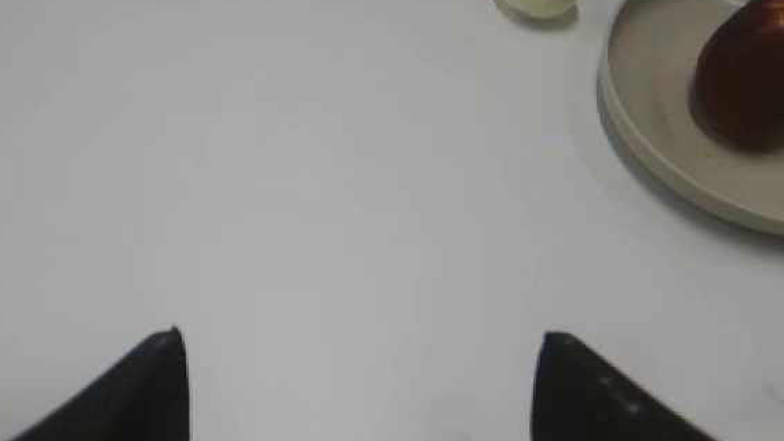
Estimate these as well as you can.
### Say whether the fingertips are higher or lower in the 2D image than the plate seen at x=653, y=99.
Lower

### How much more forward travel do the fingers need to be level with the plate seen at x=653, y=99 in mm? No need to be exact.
329 mm

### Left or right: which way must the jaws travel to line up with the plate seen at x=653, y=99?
Right

